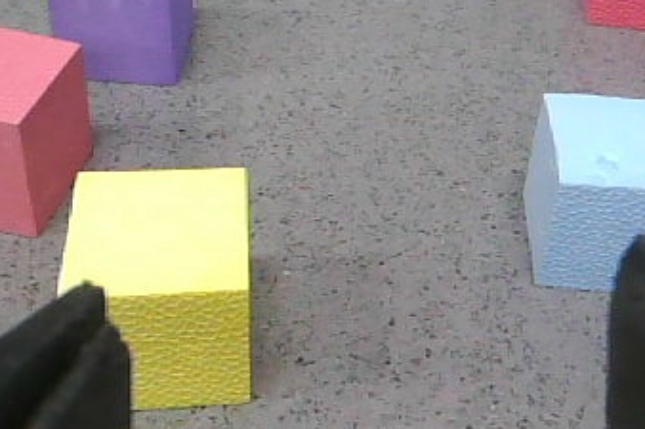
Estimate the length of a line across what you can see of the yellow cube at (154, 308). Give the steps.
Physical size ≈ 8.4 cm
Edges: (153, 171), (156, 407)
Size in the image = √((156 - 153)² + (407 - 171)²) = 236 px
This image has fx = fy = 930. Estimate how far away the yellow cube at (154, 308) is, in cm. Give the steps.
Depth = focal length × physical size / size in the image = 930 × 8.4 / 236 = 33.1 cm
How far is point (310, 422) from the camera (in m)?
0.34
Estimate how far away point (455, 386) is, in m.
0.35
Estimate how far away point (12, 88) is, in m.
0.37
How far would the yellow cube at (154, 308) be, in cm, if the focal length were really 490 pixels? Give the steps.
Depth = focal length × physical size / size in the image = 490 × 8.4 / 236 = 17.4 cm
